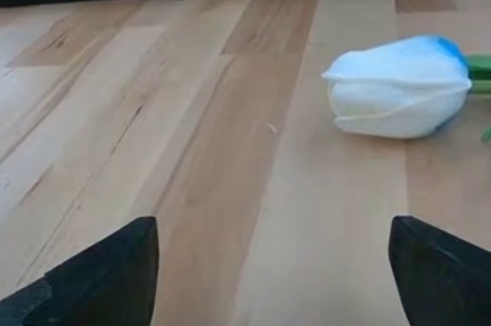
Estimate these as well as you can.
[request] If the robot shifts sideways to the camera's left, does it go toward or away from the stem at x=482, y=86?
[reply] away from
[request] For a grab at the centre of this view, which way should the robot correct to get the stem at x=482, y=86, right or left?
[reply] right
